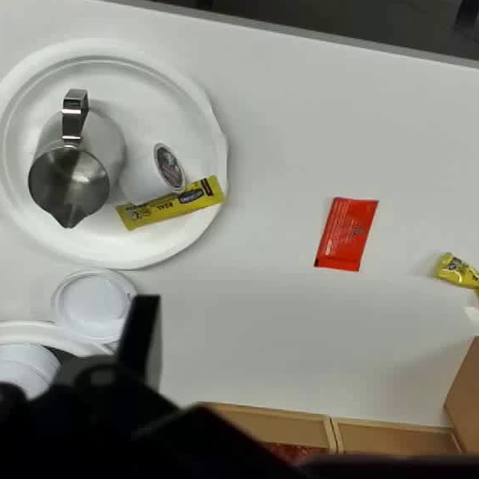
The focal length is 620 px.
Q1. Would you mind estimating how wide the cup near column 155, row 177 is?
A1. 5.8 centimetres.

